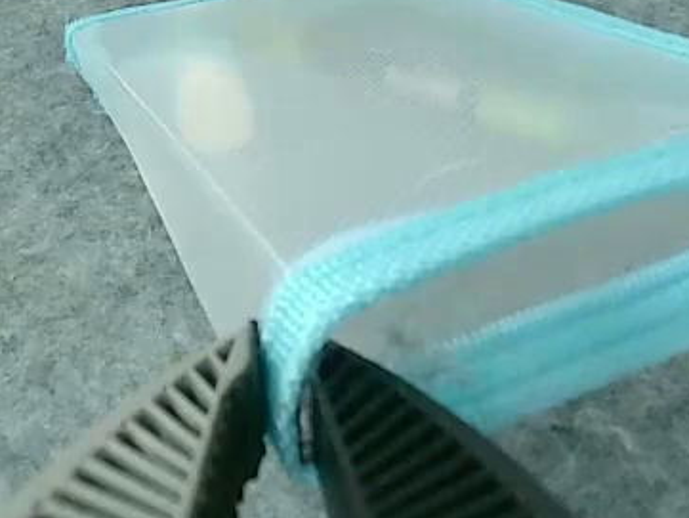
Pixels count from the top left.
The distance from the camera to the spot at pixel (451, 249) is 122 millimeters.
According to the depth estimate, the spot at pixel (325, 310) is 117 millimeters from the camera.
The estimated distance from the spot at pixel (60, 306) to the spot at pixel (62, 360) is 17 millimeters.
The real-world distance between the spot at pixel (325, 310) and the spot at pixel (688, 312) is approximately 72 millimeters.
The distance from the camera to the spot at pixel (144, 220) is 264 millimeters.
